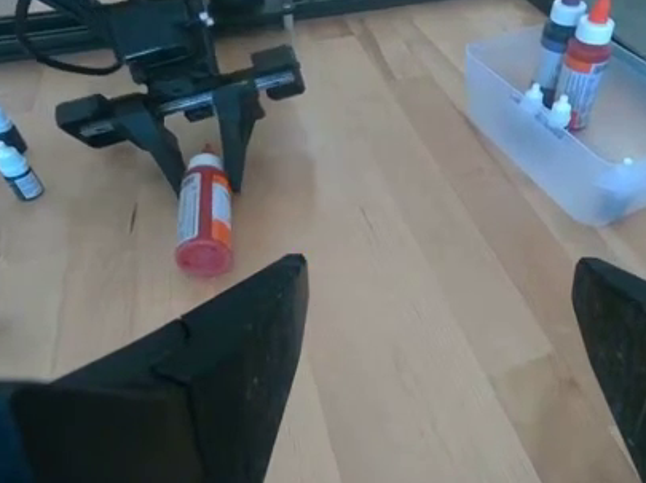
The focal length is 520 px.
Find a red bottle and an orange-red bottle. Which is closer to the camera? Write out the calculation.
Red bottle: at (587, 56), depth ≈ 42.5 cm
Orange-red bottle: at (204, 255), depth ≈ 33.7 cm
Depths: 33.7 < 42.5
Answer: orange-red bottle
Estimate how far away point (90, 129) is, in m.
0.387
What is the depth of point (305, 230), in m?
0.378
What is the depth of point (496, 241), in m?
0.371
